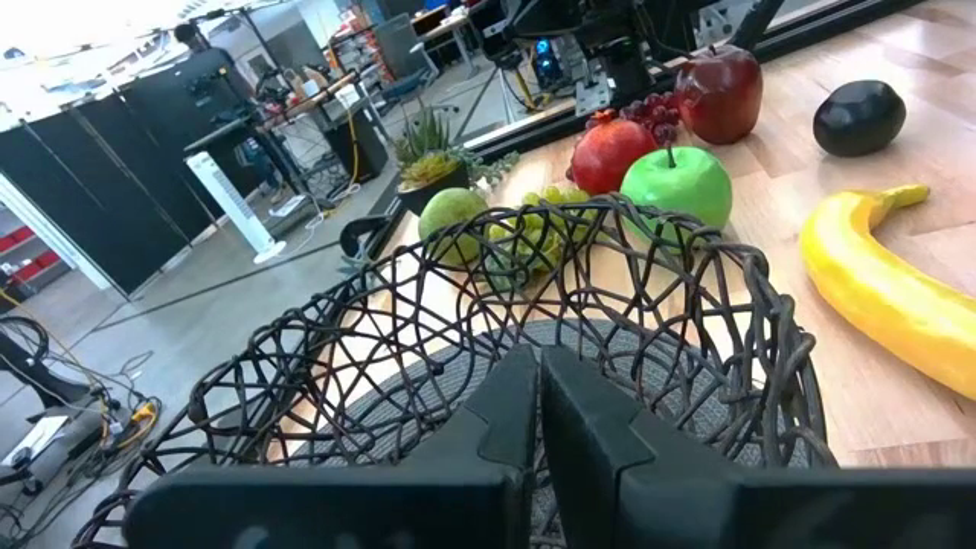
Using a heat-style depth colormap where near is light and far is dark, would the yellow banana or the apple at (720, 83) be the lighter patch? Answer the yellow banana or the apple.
the yellow banana
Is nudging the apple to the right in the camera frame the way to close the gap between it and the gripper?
no
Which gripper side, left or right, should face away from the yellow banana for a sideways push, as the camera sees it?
left
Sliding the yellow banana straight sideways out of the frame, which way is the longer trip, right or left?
left
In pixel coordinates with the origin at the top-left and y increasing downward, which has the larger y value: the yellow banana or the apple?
the yellow banana
